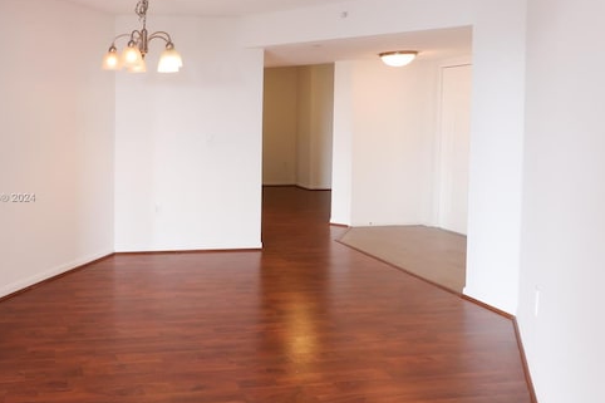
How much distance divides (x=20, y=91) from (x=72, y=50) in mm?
910

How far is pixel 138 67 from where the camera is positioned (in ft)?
16.8

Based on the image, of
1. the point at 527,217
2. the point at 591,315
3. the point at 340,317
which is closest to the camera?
the point at 591,315

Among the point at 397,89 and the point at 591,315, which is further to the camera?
the point at 397,89

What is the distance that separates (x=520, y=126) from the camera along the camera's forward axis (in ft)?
15.5

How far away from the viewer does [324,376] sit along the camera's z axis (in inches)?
145

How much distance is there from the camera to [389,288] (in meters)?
5.80

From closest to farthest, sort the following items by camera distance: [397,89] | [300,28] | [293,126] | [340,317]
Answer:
[340,317]
[300,28]
[397,89]
[293,126]

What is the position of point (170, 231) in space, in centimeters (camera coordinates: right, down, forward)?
(-147, 33, 722)

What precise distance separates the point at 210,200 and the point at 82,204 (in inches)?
57.1

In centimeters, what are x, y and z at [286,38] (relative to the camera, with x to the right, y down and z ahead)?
(-16, -168, 674)

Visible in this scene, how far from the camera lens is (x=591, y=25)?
2384mm

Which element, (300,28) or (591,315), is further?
(300,28)

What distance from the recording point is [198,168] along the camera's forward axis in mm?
7223

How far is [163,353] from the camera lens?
4.00 m

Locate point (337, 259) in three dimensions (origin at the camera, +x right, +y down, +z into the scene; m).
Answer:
(0.37, 0.62, 7.01)

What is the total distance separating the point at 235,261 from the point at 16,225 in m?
2.25

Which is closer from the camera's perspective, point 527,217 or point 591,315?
point 591,315

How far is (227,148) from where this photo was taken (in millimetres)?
7282

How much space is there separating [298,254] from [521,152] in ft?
10.4

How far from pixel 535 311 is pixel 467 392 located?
0.55 metres

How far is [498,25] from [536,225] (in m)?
2.04

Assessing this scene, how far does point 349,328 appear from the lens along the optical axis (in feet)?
15.1
